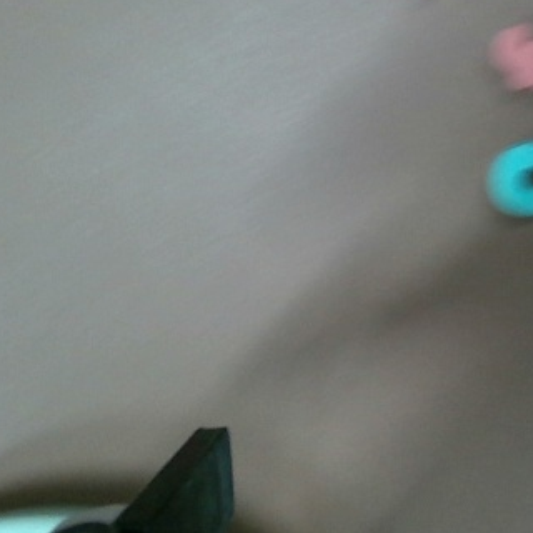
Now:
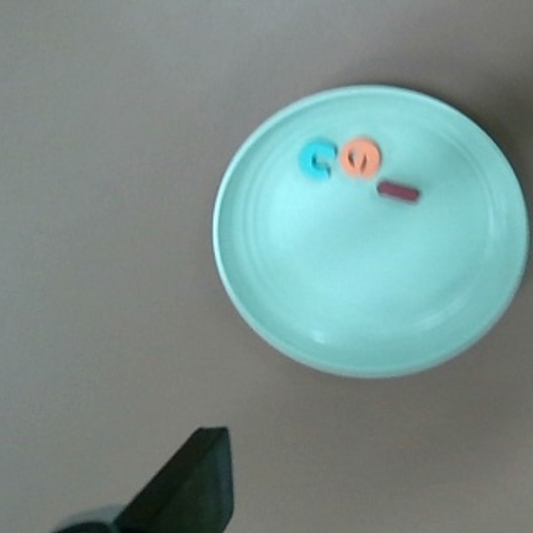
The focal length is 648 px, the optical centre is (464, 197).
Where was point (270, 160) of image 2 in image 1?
out of view
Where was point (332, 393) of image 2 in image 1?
out of view
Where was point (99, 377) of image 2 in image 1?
out of view
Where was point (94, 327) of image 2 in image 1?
out of view
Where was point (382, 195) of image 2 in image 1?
out of view
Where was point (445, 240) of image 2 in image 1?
out of view
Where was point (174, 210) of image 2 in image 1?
out of view
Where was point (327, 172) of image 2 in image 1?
out of view
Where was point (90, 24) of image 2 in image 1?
out of view
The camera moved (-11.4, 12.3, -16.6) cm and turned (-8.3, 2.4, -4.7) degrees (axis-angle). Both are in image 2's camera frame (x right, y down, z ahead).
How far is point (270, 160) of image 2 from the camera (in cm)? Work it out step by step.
Same point in image 1: out of view, so can't triangulate
Depth by eye ≈ 39.6 cm
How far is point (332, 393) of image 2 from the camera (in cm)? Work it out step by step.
Same point in image 1: out of view, so can't triangulate
Depth by eye ≈ 47.1 cm
